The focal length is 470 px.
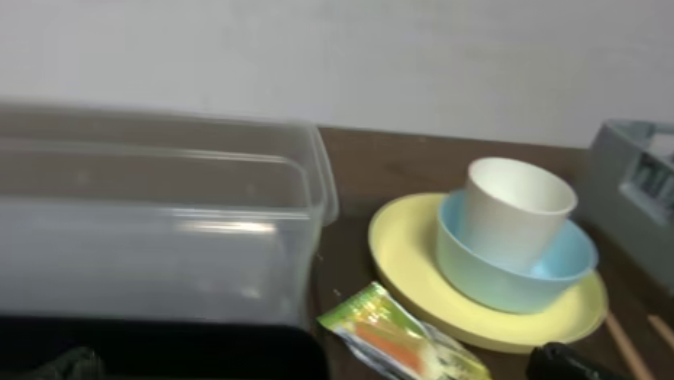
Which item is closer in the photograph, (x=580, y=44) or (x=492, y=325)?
(x=492, y=325)

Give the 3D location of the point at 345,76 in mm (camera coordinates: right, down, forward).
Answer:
(10, -143, 600)

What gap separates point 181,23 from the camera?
54.4cm

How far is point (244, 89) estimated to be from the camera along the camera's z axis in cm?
59.2

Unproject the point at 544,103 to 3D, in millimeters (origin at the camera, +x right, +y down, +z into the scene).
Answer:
(279, -116, 651)

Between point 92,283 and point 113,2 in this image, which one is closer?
point 92,283

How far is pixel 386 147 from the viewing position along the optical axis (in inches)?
23.57

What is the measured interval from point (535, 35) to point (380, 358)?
48.2 cm

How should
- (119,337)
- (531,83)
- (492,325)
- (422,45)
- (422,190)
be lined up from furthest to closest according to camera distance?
(531,83) > (422,45) > (422,190) > (492,325) > (119,337)

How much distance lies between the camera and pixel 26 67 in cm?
54.3

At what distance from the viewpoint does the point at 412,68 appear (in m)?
0.606

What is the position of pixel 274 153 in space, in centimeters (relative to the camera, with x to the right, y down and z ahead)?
(-4.9, -2.9, 36.6)

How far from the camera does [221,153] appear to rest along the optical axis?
36.3 cm

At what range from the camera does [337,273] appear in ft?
1.216

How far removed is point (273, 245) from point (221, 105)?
38.1 centimetres

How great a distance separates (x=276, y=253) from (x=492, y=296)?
0.173 metres

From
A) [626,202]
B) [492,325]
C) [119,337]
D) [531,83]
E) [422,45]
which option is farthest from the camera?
[531,83]

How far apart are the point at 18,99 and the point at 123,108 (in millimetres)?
127

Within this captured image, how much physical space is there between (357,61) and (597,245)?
1.106 ft

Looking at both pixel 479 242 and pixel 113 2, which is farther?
pixel 113 2

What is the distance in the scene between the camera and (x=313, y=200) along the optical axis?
296 mm

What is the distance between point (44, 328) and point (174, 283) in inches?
2.84

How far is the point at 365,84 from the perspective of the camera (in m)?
0.610
